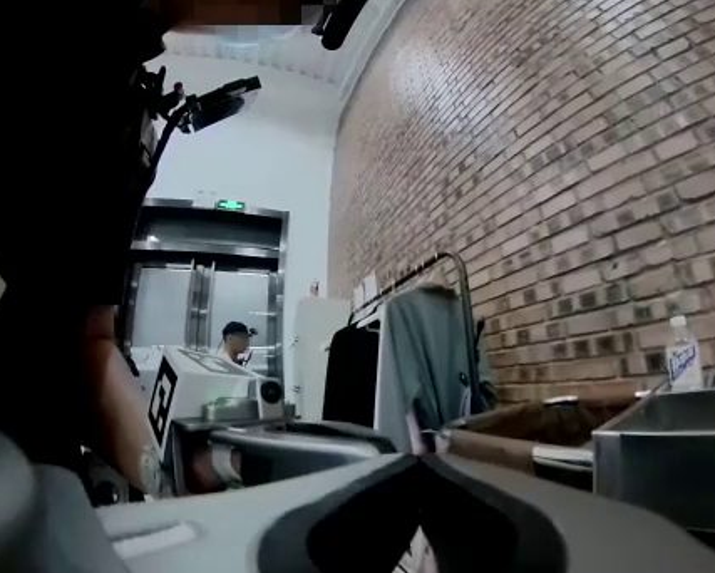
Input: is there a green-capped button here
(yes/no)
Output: no
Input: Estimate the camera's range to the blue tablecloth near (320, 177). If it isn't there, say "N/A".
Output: N/A
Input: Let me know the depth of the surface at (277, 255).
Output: 323.2 centimetres
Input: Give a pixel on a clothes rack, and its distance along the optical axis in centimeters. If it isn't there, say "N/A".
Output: (427, 347), 62.7 centimetres
